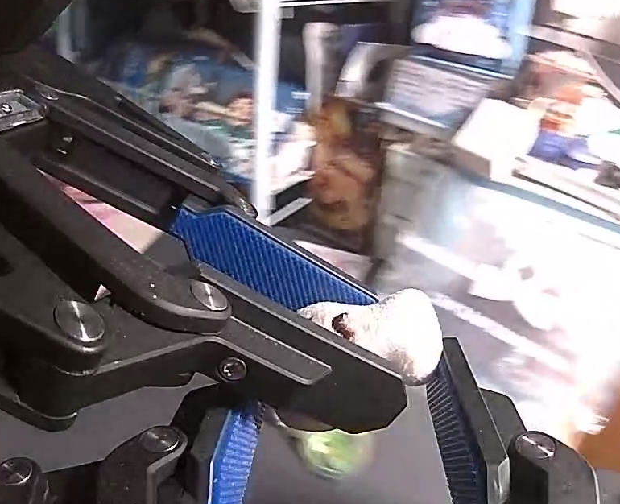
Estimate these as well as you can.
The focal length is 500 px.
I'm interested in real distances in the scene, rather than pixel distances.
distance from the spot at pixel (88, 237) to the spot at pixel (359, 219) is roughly 45.1 cm
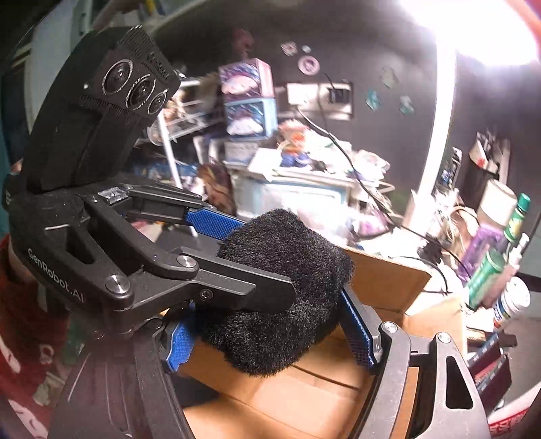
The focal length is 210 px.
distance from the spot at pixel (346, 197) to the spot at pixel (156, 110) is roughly 33.8 cm
